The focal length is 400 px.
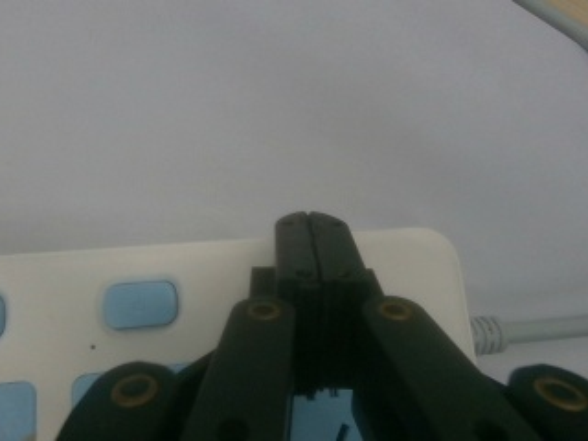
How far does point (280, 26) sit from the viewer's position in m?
0.16

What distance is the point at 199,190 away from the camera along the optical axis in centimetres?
14.1

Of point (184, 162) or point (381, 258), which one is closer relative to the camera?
point (381, 258)

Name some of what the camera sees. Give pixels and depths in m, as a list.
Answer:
- strip (68, 276): 0.099 m

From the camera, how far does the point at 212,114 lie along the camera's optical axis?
0.482 feet

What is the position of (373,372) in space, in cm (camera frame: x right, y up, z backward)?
(1.3, -2.6, -6.8)

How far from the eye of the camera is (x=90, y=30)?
0.14 metres

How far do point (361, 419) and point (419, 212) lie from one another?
0.10 m

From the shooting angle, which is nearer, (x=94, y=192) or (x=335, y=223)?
(x=335, y=223)

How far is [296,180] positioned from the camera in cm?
14.9

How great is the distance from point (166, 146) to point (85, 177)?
3.0cm

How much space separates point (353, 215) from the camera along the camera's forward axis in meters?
0.15

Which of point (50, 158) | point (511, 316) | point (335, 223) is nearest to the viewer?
point (335, 223)

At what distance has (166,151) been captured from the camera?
0.14 metres

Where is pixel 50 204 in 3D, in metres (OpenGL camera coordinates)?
(-0.082, 0.005, -0.129)

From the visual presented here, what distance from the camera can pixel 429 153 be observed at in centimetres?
16.3

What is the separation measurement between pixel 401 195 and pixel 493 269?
46 mm

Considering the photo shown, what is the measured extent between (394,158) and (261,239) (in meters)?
0.08
